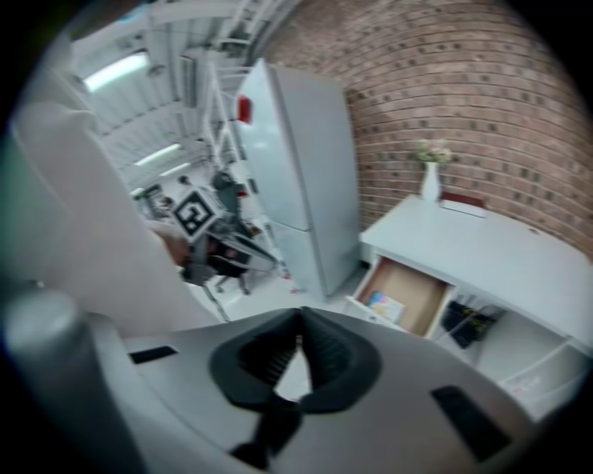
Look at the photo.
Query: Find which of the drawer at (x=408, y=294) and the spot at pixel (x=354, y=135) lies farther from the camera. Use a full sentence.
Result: Given the drawer at (x=408, y=294) and the spot at pixel (x=354, y=135), the farther one from the lens is the spot at pixel (x=354, y=135).
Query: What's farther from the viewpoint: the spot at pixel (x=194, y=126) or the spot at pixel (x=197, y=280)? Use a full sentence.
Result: Of the spot at pixel (x=194, y=126) and the spot at pixel (x=197, y=280), the one with the larger depth is the spot at pixel (x=194, y=126).
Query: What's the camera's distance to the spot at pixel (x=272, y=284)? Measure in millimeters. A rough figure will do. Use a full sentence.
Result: The distance from the camera to the spot at pixel (x=272, y=284) is 1506 mm.
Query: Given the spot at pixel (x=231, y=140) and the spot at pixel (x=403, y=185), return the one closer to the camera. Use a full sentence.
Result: Between the spot at pixel (x=231, y=140) and the spot at pixel (x=403, y=185), the one closer to the camera is the spot at pixel (x=403, y=185).
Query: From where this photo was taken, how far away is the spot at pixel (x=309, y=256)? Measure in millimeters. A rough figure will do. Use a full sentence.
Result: The spot at pixel (x=309, y=256) sits 910 mm from the camera.
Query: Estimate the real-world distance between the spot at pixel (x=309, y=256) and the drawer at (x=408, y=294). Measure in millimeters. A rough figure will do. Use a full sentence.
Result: In the real scene, the spot at pixel (x=309, y=256) and the drawer at (x=408, y=294) are separated by 593 mm, point to point.
